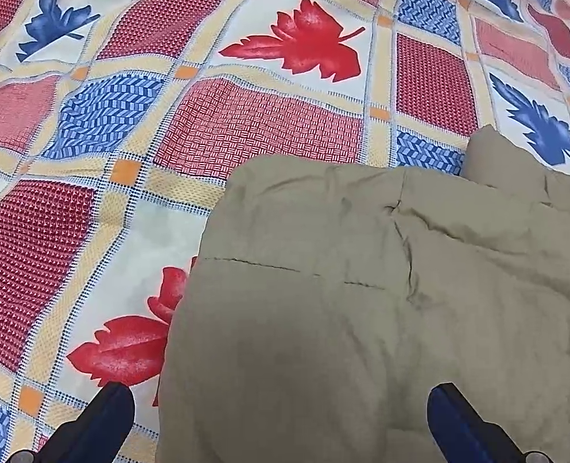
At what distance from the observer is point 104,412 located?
0.077 m

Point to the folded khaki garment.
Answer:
(419, 349)

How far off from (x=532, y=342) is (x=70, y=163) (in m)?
0.323

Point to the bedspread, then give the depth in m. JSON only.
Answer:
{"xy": [59, 189], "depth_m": 0.217}

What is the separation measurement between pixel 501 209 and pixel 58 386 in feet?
0.982

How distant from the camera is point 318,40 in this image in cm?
33.9

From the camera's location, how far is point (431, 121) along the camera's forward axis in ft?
1.021

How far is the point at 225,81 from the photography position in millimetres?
282

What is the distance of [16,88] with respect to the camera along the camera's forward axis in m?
0.277

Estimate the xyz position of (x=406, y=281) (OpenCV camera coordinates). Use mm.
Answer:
(60, 23, 165)

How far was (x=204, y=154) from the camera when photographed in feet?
0.817

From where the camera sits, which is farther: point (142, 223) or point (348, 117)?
point (348, 117)

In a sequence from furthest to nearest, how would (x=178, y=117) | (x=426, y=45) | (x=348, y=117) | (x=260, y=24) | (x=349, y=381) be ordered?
(x=426, y=45), (x=260, y=24), (x=348, y=117), (x=178, y=117), (x=349, y=381)

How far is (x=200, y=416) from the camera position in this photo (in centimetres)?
13.7

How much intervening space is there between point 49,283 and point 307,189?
0.184 m

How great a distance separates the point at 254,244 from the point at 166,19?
299mm

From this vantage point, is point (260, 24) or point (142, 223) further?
point (260, 24)

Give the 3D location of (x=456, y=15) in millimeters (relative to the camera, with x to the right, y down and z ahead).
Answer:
(242, -322, 400)

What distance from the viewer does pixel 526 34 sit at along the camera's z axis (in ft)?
1.348
